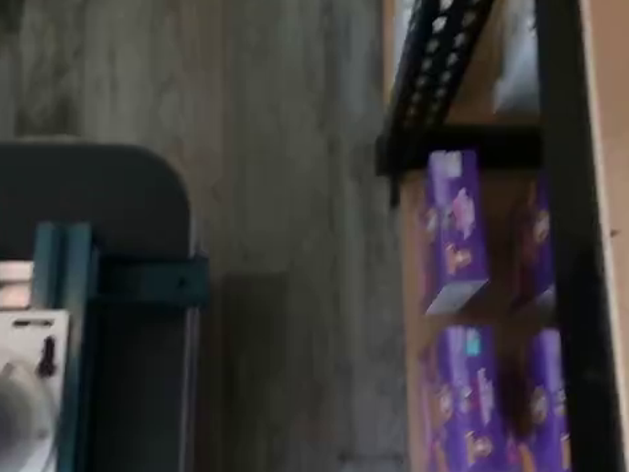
Compute the depth of the surface at (291, 120) in camera coordinates.
Close to 1141 millimetres.
which is nearer, the surface at (367, 302) or the surface at (592, 156)
The surface at (592, 156) is nearer.
Does the surface at (398, 72) lie beyond 400 millimetres of the camera? (yes/no)
Yes.
The surface at (486, 117) — depth?
The depth is 1053 millimetres.
Let me check the distance from the surface at (291, 120) to the surface at (592, 156).
Roughly 812 millimetres.
Is the surface at (205, 49) less than 790 millimetres away from where the picture was taken? (yes/no)
No.
How far from the camera would you say the surface at (412, 212) is?
1034 millimetres.
Using depth, how far is the surface at (205, 49) from the surface at (398, 72)?
Roughly 389 millimetres.
